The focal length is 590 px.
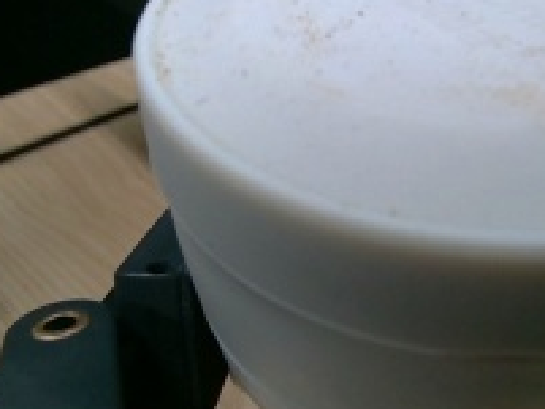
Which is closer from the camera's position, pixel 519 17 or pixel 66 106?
pixel 519 17

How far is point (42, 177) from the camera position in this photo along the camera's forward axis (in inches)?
18.41

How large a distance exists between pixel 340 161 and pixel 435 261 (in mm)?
11

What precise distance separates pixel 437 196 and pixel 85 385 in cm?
4.1

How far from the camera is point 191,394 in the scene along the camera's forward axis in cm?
7.9

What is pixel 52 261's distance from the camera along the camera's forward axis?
401mm

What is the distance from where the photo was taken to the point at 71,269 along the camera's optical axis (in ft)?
1.296

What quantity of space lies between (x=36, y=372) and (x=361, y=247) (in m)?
0.040

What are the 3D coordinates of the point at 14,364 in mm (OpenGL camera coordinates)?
(-26, -16, -67)

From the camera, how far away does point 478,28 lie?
0.057 m

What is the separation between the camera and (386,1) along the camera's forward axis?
61mm

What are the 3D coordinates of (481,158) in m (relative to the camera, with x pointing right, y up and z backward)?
(0.017, 0.004, -0.046)

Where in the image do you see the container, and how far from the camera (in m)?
(481, 199), 0.043 m

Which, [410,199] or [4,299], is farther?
[4,299]

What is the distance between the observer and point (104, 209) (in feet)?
1.432

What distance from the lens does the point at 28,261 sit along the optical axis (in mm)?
402

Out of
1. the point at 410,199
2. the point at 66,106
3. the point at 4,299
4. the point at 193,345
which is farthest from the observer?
the point at 66,106
